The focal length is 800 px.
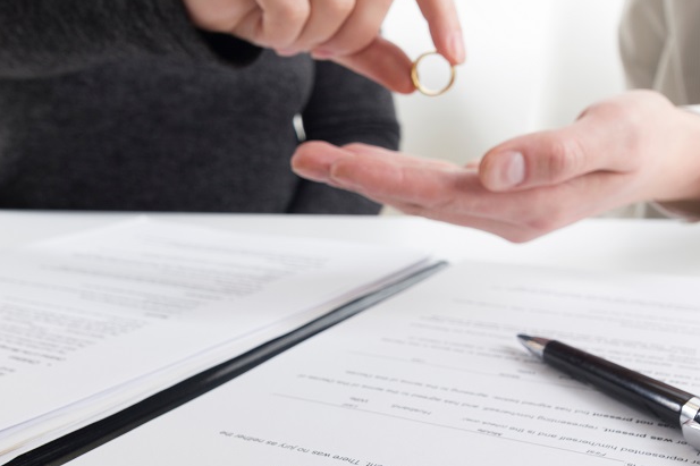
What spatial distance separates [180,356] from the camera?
362mm

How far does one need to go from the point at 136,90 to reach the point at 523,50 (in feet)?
2.49

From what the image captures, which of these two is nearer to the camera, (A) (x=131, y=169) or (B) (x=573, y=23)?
(A) (x=131, y=169)

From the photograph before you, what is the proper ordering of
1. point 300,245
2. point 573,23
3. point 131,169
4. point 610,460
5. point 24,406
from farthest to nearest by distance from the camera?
point 573,23, point 131,169, point 300,245, point 24,406, point 610,460

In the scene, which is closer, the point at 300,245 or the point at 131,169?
the point at 300,245

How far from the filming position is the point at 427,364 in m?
0.35

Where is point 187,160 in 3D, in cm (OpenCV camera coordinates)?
(-20, -9, 99)

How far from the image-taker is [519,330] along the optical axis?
1.27ft

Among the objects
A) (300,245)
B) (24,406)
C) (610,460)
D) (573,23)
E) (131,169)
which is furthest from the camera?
(573,23)

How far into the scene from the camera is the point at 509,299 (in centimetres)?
43

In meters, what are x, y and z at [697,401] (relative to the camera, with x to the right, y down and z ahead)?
(0.12, 0.06, 0.26)

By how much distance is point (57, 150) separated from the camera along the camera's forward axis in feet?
3.08

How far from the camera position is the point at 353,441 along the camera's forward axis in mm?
283

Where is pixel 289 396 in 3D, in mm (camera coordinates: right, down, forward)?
(-24, 65, 324)

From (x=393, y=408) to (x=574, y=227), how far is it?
1.30 ft

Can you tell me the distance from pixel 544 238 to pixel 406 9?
3.07ft

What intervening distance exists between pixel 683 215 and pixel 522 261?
0.40 feet

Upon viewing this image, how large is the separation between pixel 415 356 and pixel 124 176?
27.5 inches

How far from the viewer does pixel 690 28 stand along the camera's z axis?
975 mm

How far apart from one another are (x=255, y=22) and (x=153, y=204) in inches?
17.6

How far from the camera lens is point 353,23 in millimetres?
533

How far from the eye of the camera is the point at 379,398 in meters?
0.32
